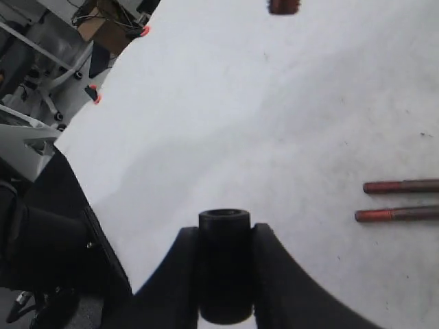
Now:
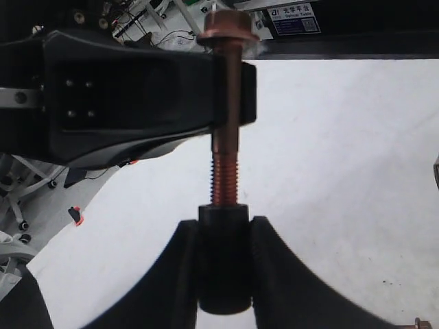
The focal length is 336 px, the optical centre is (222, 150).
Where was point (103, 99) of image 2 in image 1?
moved
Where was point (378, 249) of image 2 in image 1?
[420, 100]
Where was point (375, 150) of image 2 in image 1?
out of view
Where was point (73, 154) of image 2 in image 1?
moved
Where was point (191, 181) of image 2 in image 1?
[206, 47]
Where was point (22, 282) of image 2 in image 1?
[53, 160]
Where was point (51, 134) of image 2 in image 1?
moved
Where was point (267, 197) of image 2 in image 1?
[290, 56]
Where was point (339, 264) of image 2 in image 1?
[371, 120]
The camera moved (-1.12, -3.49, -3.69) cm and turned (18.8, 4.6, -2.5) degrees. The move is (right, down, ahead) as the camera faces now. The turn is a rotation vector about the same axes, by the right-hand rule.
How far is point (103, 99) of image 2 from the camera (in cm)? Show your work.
Match in image 1: it moved, so can't triangulate
Depth by eye ≈ 12.0 cm
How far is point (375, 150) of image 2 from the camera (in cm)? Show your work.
Match in image 1: out of view, so can't triangulate
Depth by eye ≈ 39.2 cm
